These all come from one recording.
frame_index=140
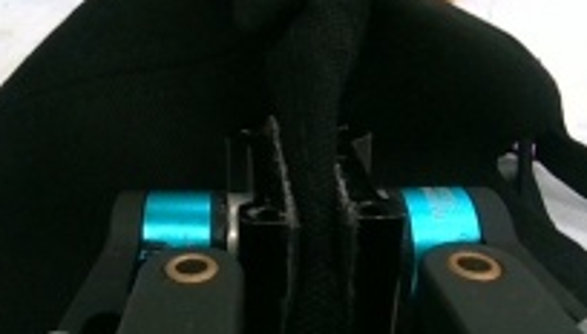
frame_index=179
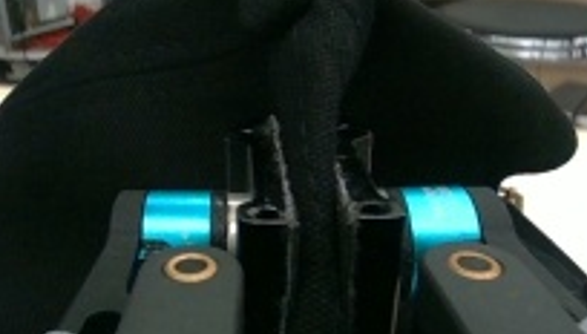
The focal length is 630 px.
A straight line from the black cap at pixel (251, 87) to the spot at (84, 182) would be 4.0 cm long.
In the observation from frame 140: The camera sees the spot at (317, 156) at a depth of 9.2 cm.
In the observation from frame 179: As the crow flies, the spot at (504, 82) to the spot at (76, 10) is 307.9 cm.
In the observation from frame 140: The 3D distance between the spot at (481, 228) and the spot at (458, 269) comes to 1.5 cm.
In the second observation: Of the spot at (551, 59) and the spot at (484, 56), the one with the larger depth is the spot at (551, 59).
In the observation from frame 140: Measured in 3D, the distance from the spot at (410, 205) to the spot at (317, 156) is 1.5 cm.
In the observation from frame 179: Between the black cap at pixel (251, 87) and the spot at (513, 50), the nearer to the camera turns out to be the black cap at pixel (251, 87).
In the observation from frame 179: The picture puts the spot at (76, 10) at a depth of 291.6 cm.
